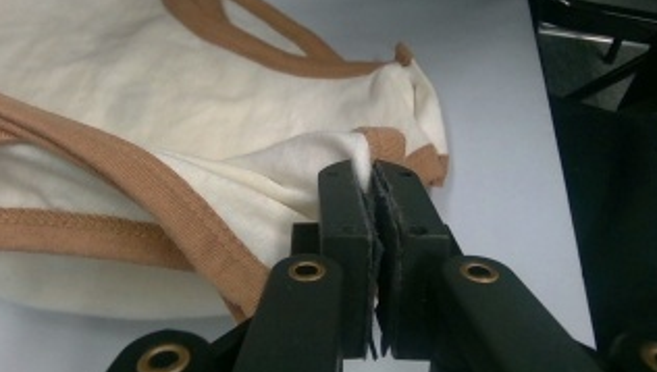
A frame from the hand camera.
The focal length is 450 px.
how far away is the spot at pixel (369,71) from the camera in this shot
Reply in plain English. -> From the lens, the spot at pixel (369,71) is about 20.3cm away.
Which one is farther, camera-wise: the spot at pixel (308,283) or the spot at pixel (535,248)? Reply in plain English. -> Out of the spot at pixel (308,283) and the spot at pixel (535,248), the one further from the camera is the spot at pixel (535,248).
between the spot at pixel (300,25) and the spot at pixel (96,121) which is further from camera
Reply in plain English. -> Out of the spot at pixel (300,25) and the spot at pixel (96,121), the one further from the camera is the spot at pixel (300,25).
I'd like the distance from the camera to the spot at pixel (533,86). Reply in plain English. -> The spot at pixel (533,86) is at a depth of 21.6cm.
How far does the spot at pixel (628,260) lie from the point of view of this shot? Reply in plain English. -> The z-distance from the camera to the spot at pixel (628,260) is 23.7cm.
